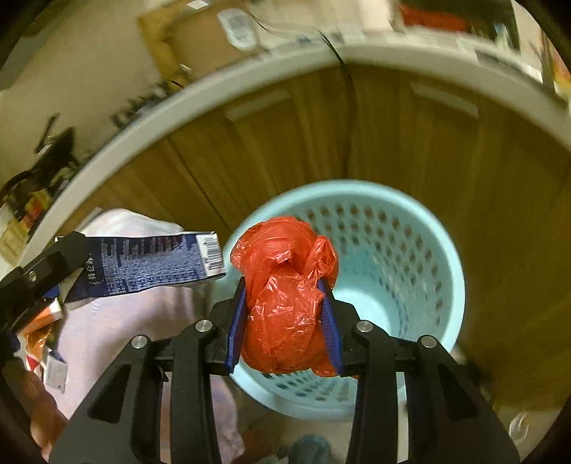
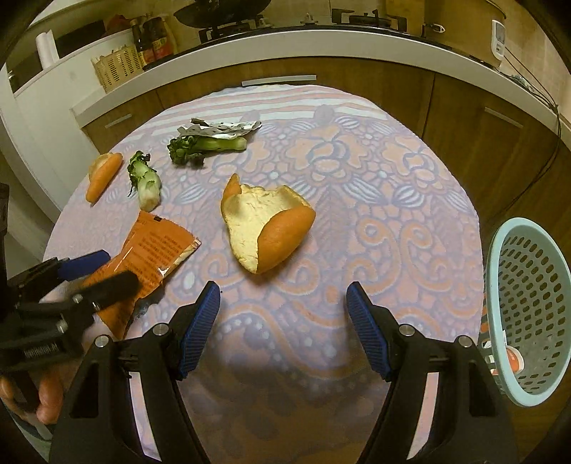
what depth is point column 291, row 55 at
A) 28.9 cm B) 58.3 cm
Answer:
A) 28.9 cm
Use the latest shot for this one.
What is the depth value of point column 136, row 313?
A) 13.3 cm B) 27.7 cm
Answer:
A) 13.3 cm
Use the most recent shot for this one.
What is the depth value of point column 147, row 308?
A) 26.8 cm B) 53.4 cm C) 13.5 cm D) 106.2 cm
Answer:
C) 13.5 cm
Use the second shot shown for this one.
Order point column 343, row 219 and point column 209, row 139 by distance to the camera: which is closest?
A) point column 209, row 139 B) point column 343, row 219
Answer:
B) point column 343, row 219
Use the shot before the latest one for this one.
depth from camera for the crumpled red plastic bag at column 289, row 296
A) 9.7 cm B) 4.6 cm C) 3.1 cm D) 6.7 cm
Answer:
A) 9.7 cm
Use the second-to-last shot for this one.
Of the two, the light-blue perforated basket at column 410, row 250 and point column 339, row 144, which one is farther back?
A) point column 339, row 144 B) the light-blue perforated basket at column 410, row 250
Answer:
A) point column 339, row 144
